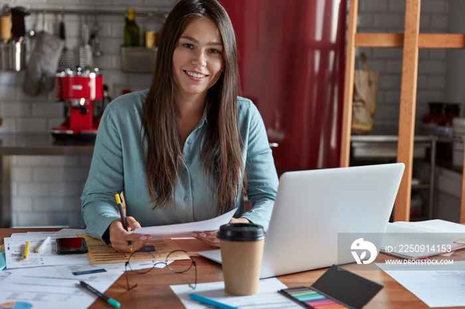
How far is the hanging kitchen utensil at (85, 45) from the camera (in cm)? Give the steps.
Edge pixels: (84, 22), (86, 68)
Actual size parallel to the image plane: about 30.8 cm
Apparent size = sqrt((86 - 84)^2 + (68 - 22)^2) = 46 px
Focal length: about 530 px
Distance from the camera = focal length * actual size / apparent size = 530 * 30.8 / 46 = 354.9 cm
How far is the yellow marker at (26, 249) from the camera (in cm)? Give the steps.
Edge pixels: (27, 241), (25, 258)
Actual size parallel to the image plane: about 4.3 cm
Apparent size = sqrt((27 - 25)^2 + (258 - 241)^2) = 17 px
Distance from the camera = focal length * actual size / apparent size = 530 * 4.3 / 17 = 134.1 cm
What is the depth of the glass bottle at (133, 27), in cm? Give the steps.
Edge pixels: (132, 8), (131, 46)
Actual size parallel to the image plane: about 25.5 cm
Apparent size = sqrt((132 - 131)^2 + (46 - 8)^2) = 38 px
Distance from the camera = focal length * actual size / apparent size = 530 * 25.5 / 38 = 355.7 cm
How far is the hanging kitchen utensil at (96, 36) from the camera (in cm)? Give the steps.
Edge pixels: (95, 15), (97, 56)
Actual size parallel to the image plane: about 28.1 cm
Apparent size = sqrt((97 - 95)^2 + (56 - 15)^2) = 41 px
Distance from the camera = focal length * actual size / apparent size = 530 * 28.1 / 41 = 363.2 cm
